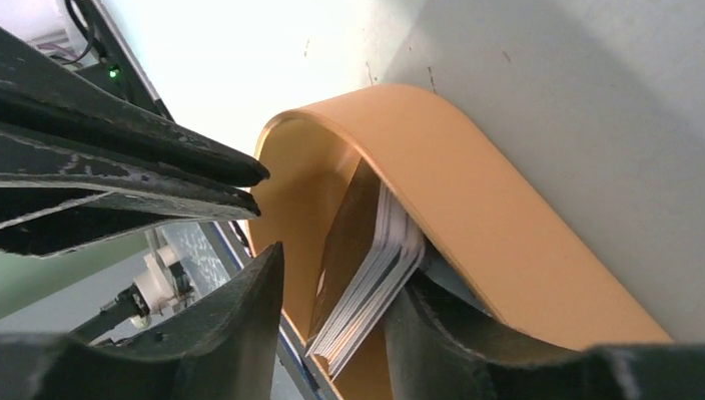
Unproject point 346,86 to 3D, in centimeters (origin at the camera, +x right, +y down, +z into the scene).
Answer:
(-0.2, -4.3, 16.3)

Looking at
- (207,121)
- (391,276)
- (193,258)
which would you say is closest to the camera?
(391,276)

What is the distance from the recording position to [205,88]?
0.946 feet

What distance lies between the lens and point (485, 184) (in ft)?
0.35

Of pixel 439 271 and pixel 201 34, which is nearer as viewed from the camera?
pixel 439 271

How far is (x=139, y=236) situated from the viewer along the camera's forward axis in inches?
80.27

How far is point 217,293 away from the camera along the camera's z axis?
9.8cm

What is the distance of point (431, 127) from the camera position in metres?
0.11

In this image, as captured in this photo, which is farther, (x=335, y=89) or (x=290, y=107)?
(x=290, y=107)

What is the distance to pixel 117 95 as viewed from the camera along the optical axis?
1.426ft

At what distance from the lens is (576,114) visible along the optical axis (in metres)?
0.10

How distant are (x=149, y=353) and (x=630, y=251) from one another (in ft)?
0.34

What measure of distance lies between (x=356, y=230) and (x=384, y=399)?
6.0cm

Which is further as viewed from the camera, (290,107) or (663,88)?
(290,107)

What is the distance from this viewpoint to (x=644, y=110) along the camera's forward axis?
89 mm

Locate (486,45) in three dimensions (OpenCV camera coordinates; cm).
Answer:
(3.4, -3.9, 11.0)

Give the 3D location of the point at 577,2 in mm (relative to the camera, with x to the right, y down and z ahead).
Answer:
(46, -40, 90)

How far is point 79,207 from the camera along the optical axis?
0.411 feet

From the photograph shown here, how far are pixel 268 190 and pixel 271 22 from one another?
8.4cm

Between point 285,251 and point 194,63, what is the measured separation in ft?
0.62

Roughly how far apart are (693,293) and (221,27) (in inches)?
8.84

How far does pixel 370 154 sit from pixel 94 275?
2.31 m

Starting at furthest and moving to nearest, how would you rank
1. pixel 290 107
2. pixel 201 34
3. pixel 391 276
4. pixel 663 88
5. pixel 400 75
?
pixel 201 34, pixel 290 107, pixel 400 75, pixel 391 276, pixel 663 88
